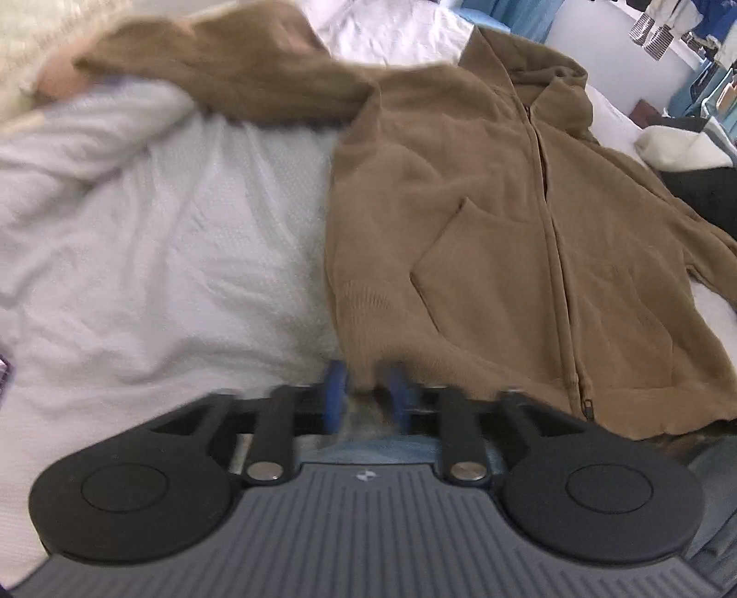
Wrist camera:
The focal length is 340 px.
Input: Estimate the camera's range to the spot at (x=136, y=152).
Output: It's roughly 34.1cm from the lens.
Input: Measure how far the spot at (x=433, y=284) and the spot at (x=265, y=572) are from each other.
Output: They're about 28.1cm apart.
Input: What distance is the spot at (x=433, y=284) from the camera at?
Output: I'd say 30.3cm.
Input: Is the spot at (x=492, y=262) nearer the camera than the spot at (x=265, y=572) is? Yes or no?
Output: no
